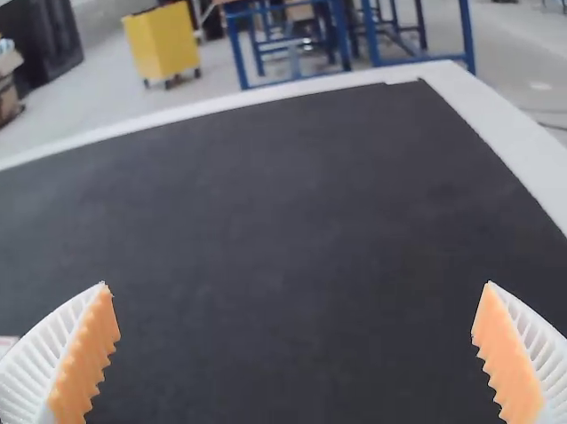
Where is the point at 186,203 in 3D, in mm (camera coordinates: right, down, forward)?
(-124, -11, 614)

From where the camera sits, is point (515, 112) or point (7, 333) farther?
point (515, 112)

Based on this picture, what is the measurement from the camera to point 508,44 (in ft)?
12.626

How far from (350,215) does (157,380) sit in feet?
0.876

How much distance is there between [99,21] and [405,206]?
747.4 centimetres

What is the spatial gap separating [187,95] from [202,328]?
3.554 meters

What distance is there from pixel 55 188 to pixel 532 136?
2.577ft

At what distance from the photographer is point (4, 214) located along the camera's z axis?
75.0 centimetres

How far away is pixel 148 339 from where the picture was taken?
0.398m

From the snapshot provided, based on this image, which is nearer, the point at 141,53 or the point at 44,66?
the point at 141,53

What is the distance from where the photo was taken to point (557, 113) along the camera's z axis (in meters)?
2.400

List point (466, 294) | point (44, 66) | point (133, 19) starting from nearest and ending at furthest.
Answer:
1. point (466, 294)
2. point (133, 19)
3. point (44, 66)

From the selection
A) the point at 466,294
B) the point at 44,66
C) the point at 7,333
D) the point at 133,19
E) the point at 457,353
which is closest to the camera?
the point at 457,353

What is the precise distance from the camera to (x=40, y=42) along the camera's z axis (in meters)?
5.460

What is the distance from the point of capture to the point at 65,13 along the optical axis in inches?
229.42

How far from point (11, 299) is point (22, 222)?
0.239 meters

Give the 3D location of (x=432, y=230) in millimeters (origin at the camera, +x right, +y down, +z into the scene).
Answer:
(144, 17, 458)

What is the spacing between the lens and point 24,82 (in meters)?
5.694

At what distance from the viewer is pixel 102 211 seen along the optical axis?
2.137 ft

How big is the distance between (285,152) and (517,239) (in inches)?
14.61

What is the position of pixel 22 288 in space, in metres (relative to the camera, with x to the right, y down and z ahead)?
(-0.320, 0.092, 0.511)

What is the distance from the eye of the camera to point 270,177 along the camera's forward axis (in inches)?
24.75
